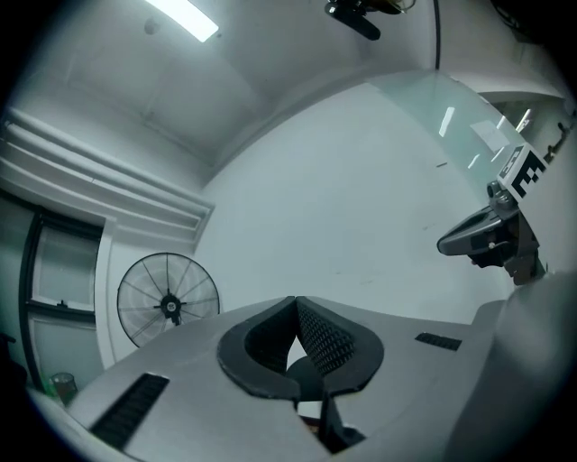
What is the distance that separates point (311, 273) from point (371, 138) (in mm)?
947

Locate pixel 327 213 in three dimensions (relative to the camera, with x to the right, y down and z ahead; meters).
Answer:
(0.207, -0.103, 0.769)

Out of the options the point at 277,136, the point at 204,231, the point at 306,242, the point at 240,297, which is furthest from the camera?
the point at 204,231

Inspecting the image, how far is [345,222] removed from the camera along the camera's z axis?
2.318 ft

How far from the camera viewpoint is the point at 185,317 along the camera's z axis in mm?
802

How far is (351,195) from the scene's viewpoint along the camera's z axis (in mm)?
723

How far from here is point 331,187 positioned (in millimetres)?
794

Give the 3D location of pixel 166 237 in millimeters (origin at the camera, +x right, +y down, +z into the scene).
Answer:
(-1446, 76, 1249)

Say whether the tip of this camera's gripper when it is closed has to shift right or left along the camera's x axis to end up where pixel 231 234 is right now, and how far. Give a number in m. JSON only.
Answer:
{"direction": "left", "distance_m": 0.552}

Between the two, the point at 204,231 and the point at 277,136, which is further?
the point at 204,231

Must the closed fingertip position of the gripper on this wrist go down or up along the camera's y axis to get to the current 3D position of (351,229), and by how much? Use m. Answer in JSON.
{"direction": "up", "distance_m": 0.062}

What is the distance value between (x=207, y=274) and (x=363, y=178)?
131.4 centimetres

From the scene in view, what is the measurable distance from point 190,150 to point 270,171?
68.37 inches

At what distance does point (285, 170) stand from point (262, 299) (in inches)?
37.58

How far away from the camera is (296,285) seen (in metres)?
0.76

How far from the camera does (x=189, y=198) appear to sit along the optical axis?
3.903ft

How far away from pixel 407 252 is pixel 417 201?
10.49 inches

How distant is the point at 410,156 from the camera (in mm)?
584

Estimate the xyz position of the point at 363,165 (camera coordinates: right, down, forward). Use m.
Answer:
(0.432, -0.395, 0.719)

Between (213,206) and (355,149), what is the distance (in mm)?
1503

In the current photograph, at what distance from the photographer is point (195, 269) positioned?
3.085 ft

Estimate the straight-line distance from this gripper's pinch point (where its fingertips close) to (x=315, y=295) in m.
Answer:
0.66

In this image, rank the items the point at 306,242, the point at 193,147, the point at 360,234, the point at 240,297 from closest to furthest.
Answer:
the point at 360,234 < the point at 306,242 < the point at 240,297 < the point at 193,147

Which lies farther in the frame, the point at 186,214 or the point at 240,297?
the point at 186,214

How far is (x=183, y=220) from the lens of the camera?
145.5cm

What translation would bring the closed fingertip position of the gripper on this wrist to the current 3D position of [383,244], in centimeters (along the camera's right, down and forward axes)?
(43.7, 0.9, 48.0)

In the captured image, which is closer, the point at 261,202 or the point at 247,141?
the point at 261,202
